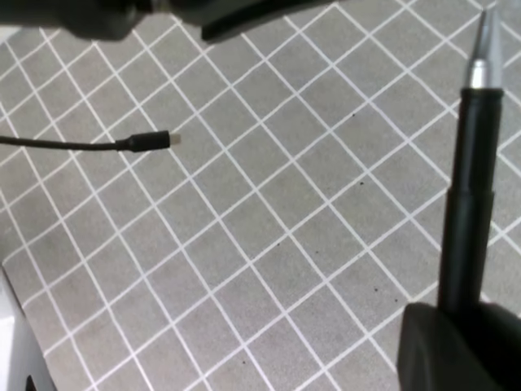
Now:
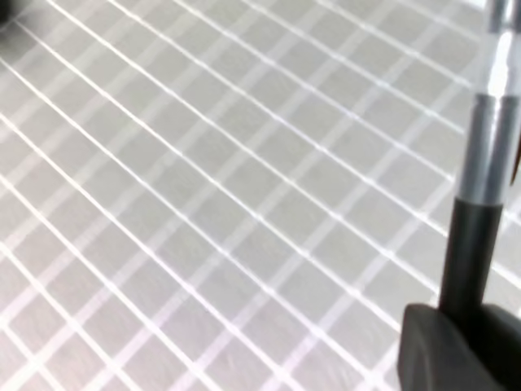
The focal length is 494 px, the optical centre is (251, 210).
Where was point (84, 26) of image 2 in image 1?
out of view
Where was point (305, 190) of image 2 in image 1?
[512, 164]
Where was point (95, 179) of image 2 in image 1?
[283, 123]
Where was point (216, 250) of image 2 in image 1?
[401, 213]
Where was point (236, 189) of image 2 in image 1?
[431, 152]
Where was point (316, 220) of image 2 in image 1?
[520, 199]
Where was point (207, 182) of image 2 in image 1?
[400, 141]
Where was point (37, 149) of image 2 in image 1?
[229, 86]
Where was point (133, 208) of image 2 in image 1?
[318, 157]
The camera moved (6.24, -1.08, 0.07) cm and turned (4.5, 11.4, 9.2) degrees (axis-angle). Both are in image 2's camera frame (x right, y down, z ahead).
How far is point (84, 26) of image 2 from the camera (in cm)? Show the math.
Same point in image 1: out of view, so can't triangulate
Estimated depth ~ 45.7 cm
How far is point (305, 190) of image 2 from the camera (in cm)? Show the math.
Same point in image 1: (512, 164)
Lens distortion: small
With the camera's turn undone = (512, 164) rotated by (-4.5, -11.4, -9.2) degrees = (389, 175)
Disparity in x = 389 - 305 = 84 px
Pixels from centre = 389 - 251 = 138 px
Depth = (focal length * move right - pixels from centre * move ahead) / disparity = (494 * 6.24 - 138 * 0.07) / 84 = (3082.56 - 9.66) / 84 = 3072.9 / 84 = 36.6 cm
